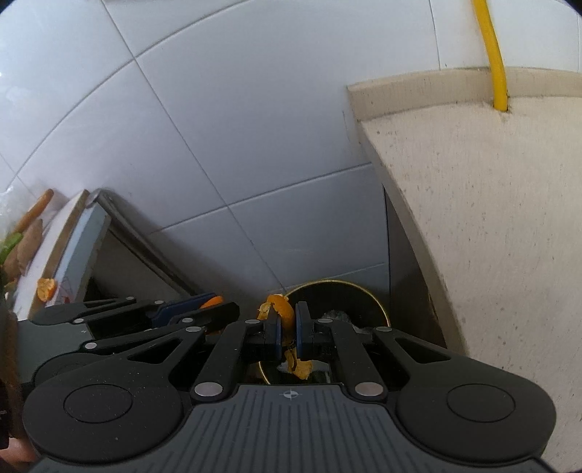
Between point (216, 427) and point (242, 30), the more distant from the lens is point (242, 30).
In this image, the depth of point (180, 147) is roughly 30.5 cm.
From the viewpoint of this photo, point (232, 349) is 7.3 cm away.
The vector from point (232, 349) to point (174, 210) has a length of 35.7 cm.
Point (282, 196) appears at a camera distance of 37.9 cm.
